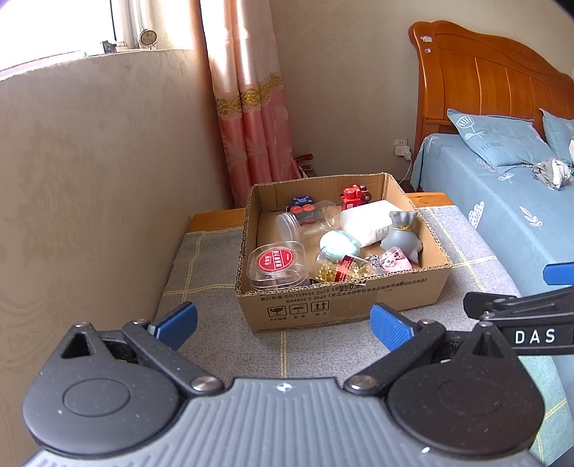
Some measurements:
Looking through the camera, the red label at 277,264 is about 0.317 m away.
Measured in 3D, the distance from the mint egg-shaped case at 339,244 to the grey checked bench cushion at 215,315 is 0.197 m.
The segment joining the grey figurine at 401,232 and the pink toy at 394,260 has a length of 0.043 m.
